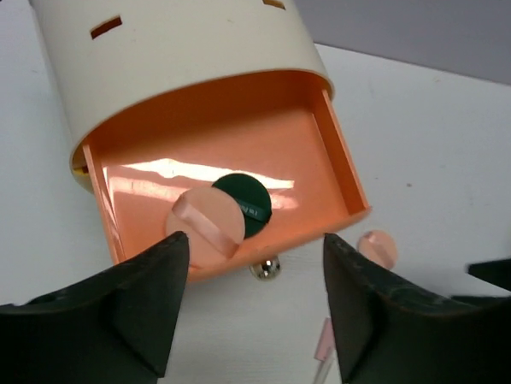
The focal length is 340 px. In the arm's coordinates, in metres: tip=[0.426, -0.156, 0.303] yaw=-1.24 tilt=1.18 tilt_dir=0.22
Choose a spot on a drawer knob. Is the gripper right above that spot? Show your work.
Drawer knob: pixel (266, 268)
Where the gripper would land: (236, 253)
Offset right in the picture: about 0.027 m
Offset up in the picture: about -0.005 m
Picture right, in the arm's axes = (cos(yaw), sin(yaw)) = (cos(-1.24), sin(-1.24)) = (0.325, -0.946)
Picture up, in the arm's axes = (-sin(yaw), cos(yaw)) = (0.946, 0.325)
Move = offset right * picture right + offset up * picture up = 0.027 * (0.325, -0.946) + (-0.005) * (0.946, 0.325) = (0.004, -0.027) m
New position = tip + move = (0.426, -0.156) + (0.004, -0.027) = (0.430, -0.183) m
Length of the move = sqrt(0.004^2 + (-0.027)^2) = 0.027 m
Lined up (within 0.02 m)? 0.027 >= 0.02, so no
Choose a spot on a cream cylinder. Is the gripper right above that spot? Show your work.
Cream cylinder: pixel (171, 54)
Where the gripper would land: (236, 253)
Offset right in the picture: about -0.046 m
Offset up in the picture: about 0.115 m
Picture right, in the arm's axes = (cos(yaw), sin(yaw)) = (cos(-1.24), sin(-1.24)) = (0.325, -0.946)
Picture up, in the arm's axes = (-sin(yaw), cos(yaw)) = (0.946, 0.325)
Move = offset right * picture right + offset up * picture up = -0.046 * (0.325, -0.946) + 0.115 * (0.946, 0.325) = (0.094, 0.081) m
New position = tip + move = (0.426, -0.156) + (0.094, 0.081) = (0.520, -0.075) m
Length of the move = sqrt(0.094^2 + 0.081^2) = 0.124 m
Lined up (within 0.02 m)? 0.124 >= 0.02, so no
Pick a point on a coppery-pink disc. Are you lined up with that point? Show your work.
Coppery-pink disc: pixel (203, 229)
Where the gripper would land: (236, 253)
Offset right in the picture: about -0.016 m
Offset up in the picture: about 0.024 m
Picture right, in the arm's axes = (cos(yaw), sin(yaw)) = (cos(-1.24), sin(-1.24)) = (0.325, -0.946)
Picture up, in the arm's axes = (-sin(yaw), cos(yaw)) = (0.946, 0.325)
Move = offset right * picture right + offset up * picture up = -0.016 * (0.325, -0.946) + 0.024 * (0.946, 0.325) = (0.018, 0.023) m
New position = tip + move = (0.426, -0.156) + (0.018, 0.023) = (0.444, -0.133) m
Length of the move = sqrt(0.018^2 + 0.023^2) = 0.029 m
Lined up (within 0.02 m)? 0.029 >= 0.02, so no
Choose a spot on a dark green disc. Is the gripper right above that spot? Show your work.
Dark green disc: pixel (243, 203)
Where the gripper would land: (236, 253)
Offset right in the picture: about 0.013 m
Offset up in the picture: about 0.045 m
Picture right, in the arm's axes = (cos(yaw), sin(yaw)) = (cos(-1.24), sin(-1.24)) = (0.325, -0.946)
Picture up, in the arm's axes = (-sin(yaw), cos(yaw)) = (0.946, 0.325)
Move = offset right * picture right + offset up * picture up = 0.013 * (0.325, -0.946) + 0.045 * (0.946, 0.325) = (0.047, 0.002) m
New position = tip + move = (0.426, -0.156) + (0.047, 0.002) = (0.473, -0.154) m
Length of the move = sqrt(0.047^2 + 0.002^2) = 0.047 m
Lined up (within 0.02 m)? 0.047 >= 0.02, so no
